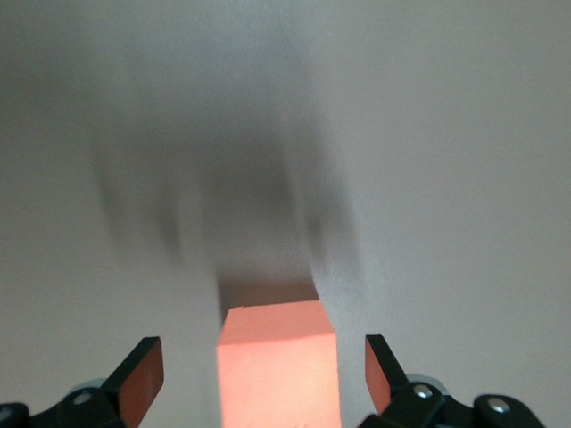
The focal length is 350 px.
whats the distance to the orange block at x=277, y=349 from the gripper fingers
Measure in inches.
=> 0.8
